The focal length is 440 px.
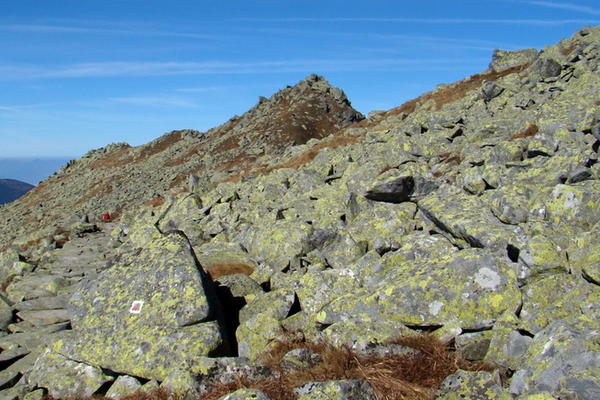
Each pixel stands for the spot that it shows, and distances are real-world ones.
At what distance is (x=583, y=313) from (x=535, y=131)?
904cm

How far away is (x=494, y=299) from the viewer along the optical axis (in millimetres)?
6984

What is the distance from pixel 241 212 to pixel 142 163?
6242 centimetres

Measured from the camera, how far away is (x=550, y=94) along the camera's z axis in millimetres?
18054

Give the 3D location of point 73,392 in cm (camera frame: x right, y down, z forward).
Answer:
(-399, 338, 761)

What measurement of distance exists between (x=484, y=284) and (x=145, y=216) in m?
20.8

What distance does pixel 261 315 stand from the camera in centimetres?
883

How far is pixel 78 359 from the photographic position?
849cm

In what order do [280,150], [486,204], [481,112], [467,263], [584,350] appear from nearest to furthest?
[584,350]
[467,263]
[486,204]
[481,112]
[280,150]

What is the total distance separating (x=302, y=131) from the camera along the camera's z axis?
66.2 m

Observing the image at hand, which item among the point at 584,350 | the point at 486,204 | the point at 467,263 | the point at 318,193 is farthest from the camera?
the point at 318,193

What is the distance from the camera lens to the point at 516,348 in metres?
6.04

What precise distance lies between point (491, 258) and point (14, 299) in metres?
15.8

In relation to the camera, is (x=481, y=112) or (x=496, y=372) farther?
(x=481, y=112)

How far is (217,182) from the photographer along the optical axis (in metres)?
34.6

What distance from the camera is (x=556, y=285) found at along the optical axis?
264 inches

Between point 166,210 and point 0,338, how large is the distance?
36.1 feet

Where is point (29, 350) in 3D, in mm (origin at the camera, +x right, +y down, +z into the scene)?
(-6864, 3831, 10828)

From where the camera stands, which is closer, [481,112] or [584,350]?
[584,350]

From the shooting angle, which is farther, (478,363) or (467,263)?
(467,263)

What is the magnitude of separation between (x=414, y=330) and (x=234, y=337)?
3.73m

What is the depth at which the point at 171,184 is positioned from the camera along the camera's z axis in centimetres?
5734

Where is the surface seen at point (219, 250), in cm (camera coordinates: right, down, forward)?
(-269, 165, 1458)
